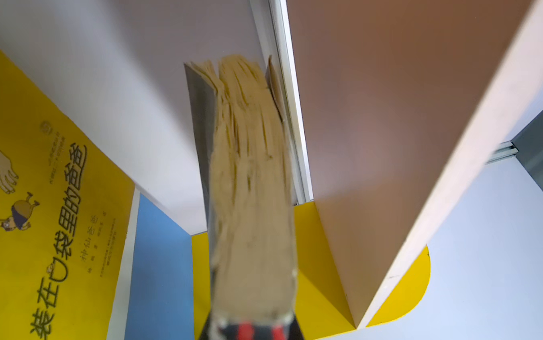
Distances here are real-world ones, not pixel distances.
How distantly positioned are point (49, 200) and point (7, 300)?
0.057 m

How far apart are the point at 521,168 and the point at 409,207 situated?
2.823 feet

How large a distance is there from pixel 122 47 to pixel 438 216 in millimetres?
326

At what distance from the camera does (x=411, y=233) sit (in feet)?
0.371

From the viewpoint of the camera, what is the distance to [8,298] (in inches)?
5.65

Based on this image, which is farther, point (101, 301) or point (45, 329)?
point (101, 301)

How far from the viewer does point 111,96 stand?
1.104ft

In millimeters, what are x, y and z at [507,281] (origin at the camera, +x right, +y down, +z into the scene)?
(518, 226, 652)

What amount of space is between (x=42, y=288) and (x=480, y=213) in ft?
2.804

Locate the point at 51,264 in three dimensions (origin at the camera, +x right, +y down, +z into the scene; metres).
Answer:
(-0.144, 0.057, 0.171)

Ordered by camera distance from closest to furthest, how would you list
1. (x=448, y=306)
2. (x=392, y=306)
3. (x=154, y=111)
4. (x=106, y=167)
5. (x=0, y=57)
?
(x=0, y=57) → (x=106, y=167) → (x=154, y=111) → (x=392, y=306) → (x=448, y=306)

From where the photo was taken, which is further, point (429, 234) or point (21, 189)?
point (21, 189)

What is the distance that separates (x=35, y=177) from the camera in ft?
0.548

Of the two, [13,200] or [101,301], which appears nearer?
[13,200]

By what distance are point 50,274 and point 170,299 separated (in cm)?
26.3

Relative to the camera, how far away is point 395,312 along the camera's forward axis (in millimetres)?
418

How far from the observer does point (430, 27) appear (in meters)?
0.062

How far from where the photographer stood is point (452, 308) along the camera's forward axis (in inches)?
25.52

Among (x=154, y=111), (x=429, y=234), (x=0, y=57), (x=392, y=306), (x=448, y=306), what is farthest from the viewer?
(x=448, y=306)

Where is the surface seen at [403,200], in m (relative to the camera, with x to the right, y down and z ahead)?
(0.050, 0.011, 0.110)

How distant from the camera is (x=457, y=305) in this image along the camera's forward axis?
649mm

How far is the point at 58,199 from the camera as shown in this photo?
0.181m

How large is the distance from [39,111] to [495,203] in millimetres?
901
